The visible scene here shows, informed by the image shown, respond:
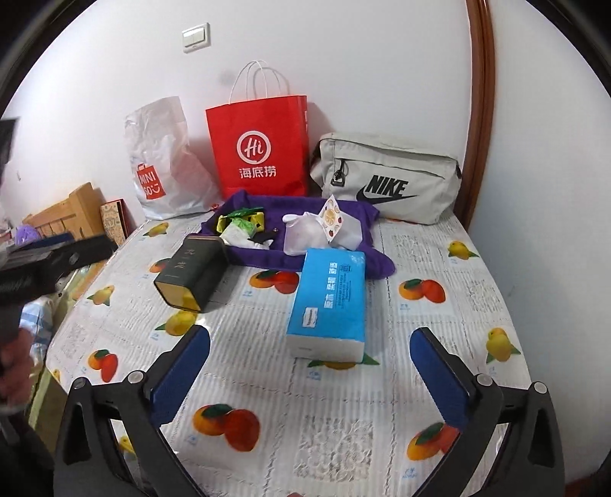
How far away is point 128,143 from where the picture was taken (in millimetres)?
398

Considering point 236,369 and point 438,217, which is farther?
point 438,217

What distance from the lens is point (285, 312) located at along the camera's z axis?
0.338 meters

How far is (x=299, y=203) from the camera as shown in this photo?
0.541m

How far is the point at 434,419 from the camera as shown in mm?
196

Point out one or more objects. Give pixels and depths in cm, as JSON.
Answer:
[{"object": "white pouch", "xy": [306, 235], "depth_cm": 40.8}, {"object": "white plastic bag", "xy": [168, 164], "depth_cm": 44.8}, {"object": "table", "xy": [306, 440], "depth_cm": 19.6}, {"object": "grey waist bag", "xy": [386, 180], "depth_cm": 47.6}, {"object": "red paper bag", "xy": [260, 149], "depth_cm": 50.3}, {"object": "blue tissue pack", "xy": [328, 302], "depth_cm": 27.1}]

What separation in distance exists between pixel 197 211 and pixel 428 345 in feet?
2.031

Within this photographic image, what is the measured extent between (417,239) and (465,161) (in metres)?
0.371

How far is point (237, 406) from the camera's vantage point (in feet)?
0.741

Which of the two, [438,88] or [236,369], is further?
[438,88]

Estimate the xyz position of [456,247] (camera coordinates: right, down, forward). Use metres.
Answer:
(0.317, -0.027, 0.440)

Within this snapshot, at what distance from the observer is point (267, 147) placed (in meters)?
0.499

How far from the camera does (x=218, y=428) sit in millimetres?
201

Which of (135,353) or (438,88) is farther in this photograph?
(438,88)

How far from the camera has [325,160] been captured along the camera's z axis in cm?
51.8

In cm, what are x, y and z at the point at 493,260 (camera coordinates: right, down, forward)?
(51.1, 0.0, 50.8)

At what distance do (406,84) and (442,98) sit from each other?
4.39 inches

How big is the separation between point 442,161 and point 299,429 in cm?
57.6
